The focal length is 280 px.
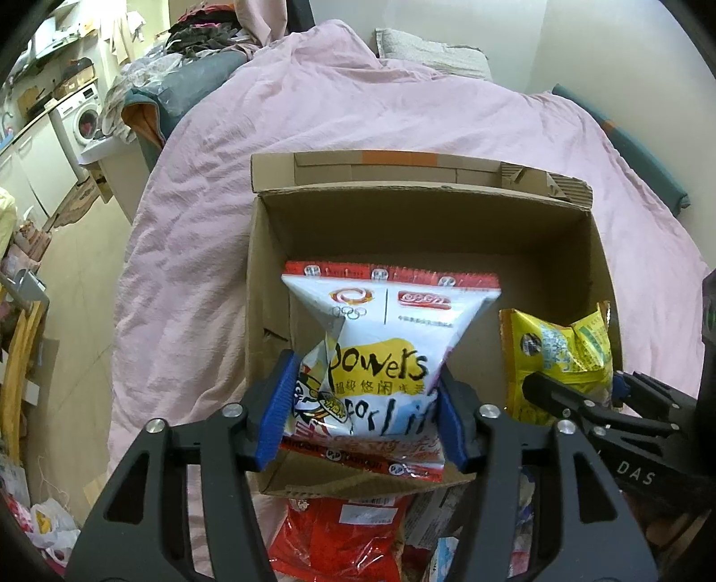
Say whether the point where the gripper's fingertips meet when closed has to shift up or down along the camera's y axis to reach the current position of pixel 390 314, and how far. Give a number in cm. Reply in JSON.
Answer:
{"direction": "up", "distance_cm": 2.5}

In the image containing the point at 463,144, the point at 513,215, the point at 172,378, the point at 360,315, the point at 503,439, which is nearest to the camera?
the point at 503,439

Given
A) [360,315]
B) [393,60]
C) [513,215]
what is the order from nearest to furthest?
[360,315]
[513,215]
[393,60]

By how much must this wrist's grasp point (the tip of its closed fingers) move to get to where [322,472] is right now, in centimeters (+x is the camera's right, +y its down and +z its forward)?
(-2.3, 7.9, 1.2)

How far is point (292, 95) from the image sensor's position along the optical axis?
0.476 meters

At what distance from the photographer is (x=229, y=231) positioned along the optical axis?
0.987 ft

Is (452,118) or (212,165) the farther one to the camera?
(452,118)

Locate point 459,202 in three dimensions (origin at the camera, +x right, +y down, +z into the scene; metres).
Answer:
(0.070, -0.060, 0.177)

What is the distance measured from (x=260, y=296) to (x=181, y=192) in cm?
24.9

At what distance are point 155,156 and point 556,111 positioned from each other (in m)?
1.250

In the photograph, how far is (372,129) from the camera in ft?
1.609

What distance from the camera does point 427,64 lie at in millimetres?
954

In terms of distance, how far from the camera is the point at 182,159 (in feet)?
0.924

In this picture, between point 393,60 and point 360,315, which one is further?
point 393,60

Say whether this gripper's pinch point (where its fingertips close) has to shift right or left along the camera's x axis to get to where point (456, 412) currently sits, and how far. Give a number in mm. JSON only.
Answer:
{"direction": "right", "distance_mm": 30}

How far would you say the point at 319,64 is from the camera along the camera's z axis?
59.6 cm

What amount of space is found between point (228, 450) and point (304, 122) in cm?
52.4

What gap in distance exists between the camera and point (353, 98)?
0.587 m

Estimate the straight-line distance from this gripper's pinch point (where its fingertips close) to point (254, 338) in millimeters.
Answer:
58

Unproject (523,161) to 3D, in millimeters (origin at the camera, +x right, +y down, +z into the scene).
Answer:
(355, -274, 476)

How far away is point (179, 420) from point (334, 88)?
76.0cm

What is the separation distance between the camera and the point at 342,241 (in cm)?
22.9

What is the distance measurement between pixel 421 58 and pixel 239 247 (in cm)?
131.1

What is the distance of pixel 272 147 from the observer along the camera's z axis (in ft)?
1.200

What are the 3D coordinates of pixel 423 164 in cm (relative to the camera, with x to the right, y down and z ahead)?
(8.1, -15.8, 32.2)

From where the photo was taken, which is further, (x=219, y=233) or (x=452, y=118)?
(x=452, y=118)
